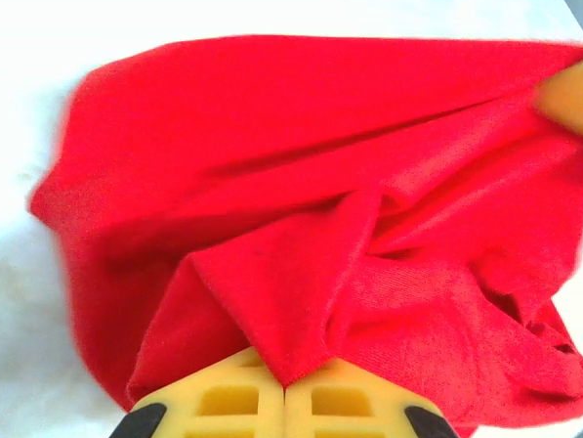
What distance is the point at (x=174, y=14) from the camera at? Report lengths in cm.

Roughly 28.0 cm from the viewpoint.

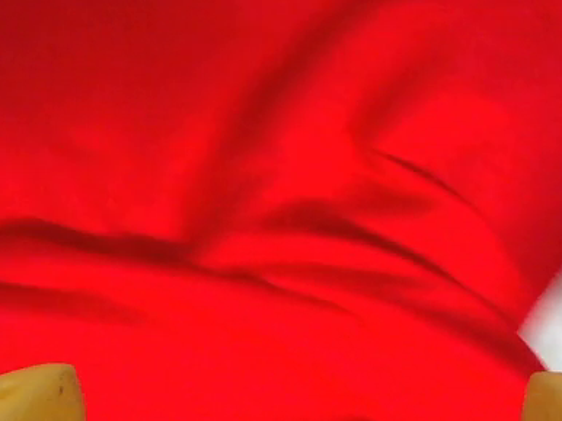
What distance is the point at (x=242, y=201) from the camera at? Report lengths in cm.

Roughly 25.0 cm from the viewpoint.

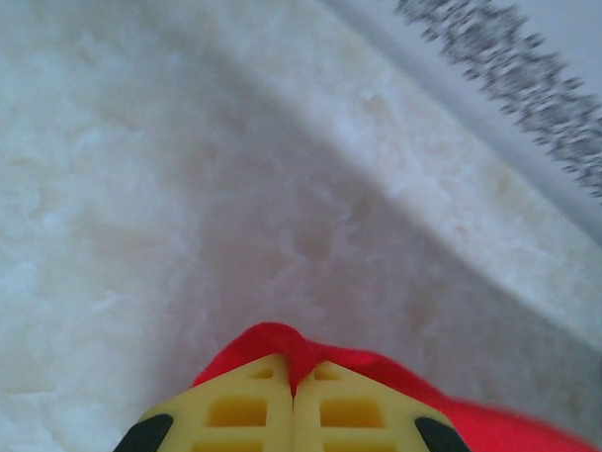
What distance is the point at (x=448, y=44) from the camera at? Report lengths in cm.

Roughly 35.6 cm from the viewpoint.

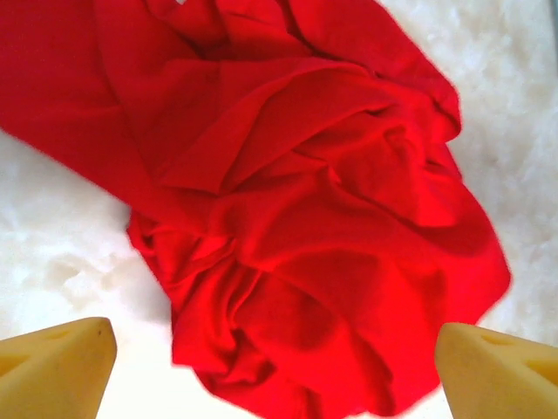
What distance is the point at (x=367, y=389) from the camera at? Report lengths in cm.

Roughly 15.1 cm from the viewpoint.

